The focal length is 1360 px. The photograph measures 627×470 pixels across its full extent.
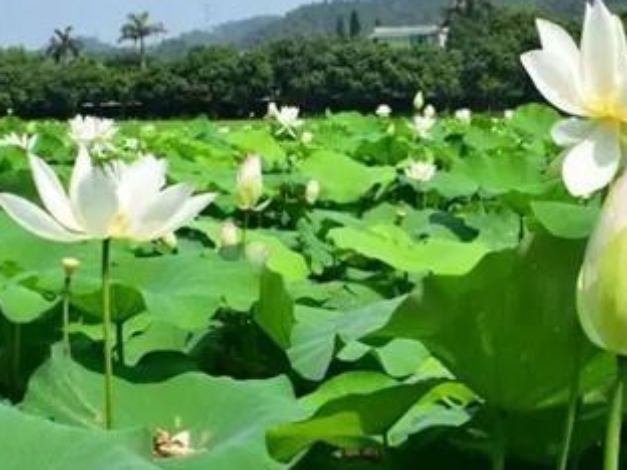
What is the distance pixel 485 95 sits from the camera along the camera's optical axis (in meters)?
28.2

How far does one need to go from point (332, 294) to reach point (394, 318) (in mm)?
1248

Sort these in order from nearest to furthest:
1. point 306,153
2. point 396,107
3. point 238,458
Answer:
point 238,458
point 306,153
point 396,107

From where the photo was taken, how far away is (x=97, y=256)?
2125mm

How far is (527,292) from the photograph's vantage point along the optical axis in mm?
1074

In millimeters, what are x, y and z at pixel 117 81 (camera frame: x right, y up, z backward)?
(-4610, 3622, -32642)

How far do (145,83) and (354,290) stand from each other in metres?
29.1

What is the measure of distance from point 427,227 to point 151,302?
54.4 inches

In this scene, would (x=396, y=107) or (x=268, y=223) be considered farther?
(x=396, y=107)

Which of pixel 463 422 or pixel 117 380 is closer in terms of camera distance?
pixel 463 422

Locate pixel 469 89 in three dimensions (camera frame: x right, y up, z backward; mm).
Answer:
(3320, 3107, -28989)

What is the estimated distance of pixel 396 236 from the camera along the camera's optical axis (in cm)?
244

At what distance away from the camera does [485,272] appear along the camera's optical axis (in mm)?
1093

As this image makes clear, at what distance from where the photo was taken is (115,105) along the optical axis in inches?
1261

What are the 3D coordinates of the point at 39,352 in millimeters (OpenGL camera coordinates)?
(-417, -179, -2100)

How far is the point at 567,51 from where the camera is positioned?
118 cm

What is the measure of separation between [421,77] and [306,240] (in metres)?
27.5

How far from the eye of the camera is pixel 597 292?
2.53 ft

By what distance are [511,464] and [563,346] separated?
0.34 meters

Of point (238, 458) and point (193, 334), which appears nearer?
point (238, 458)

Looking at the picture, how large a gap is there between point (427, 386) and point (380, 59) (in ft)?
99.5

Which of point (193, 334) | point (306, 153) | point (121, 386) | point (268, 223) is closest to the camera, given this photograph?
point (121, 386)

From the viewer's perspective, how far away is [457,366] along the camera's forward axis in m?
1.13
